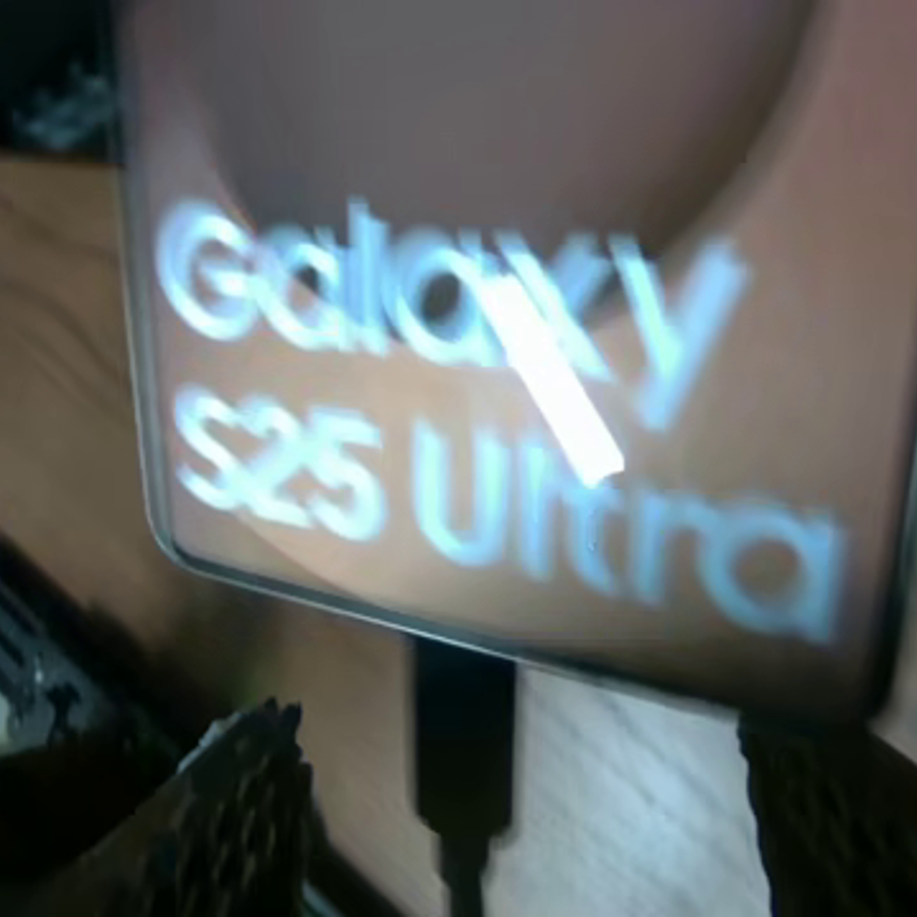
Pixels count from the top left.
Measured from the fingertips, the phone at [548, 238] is 60 mm away.
